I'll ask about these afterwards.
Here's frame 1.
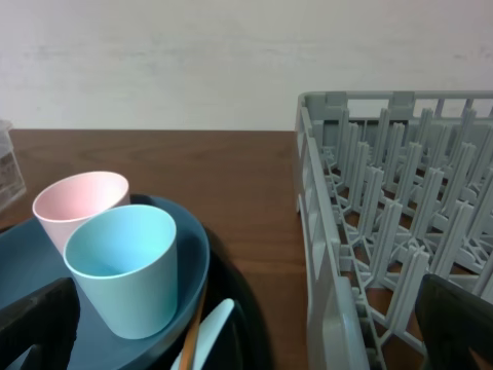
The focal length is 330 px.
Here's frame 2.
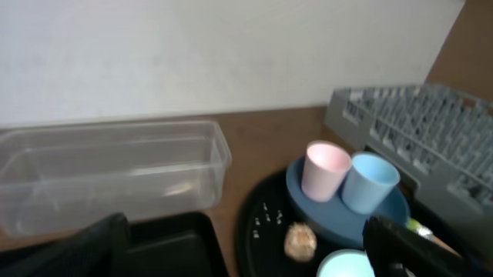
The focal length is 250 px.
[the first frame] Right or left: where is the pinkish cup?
left
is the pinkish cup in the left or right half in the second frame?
right
